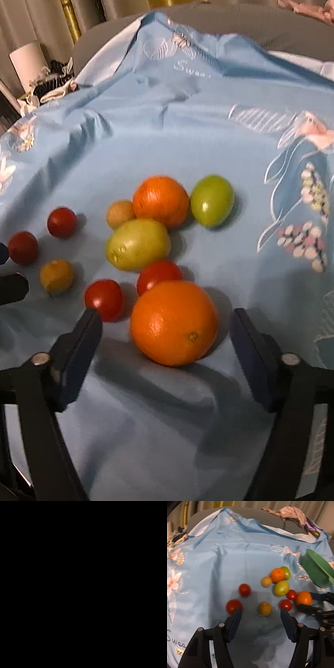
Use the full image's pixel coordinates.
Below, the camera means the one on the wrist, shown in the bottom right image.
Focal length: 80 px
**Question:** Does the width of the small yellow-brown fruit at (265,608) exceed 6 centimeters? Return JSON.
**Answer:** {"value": false}

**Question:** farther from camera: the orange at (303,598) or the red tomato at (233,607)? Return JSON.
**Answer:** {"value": "orange"}

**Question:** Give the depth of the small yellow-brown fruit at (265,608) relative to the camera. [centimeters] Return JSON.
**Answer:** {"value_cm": 14.4}

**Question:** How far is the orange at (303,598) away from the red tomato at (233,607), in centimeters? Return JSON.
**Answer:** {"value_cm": 14.7}

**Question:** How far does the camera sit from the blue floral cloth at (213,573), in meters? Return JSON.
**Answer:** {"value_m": 0.152}

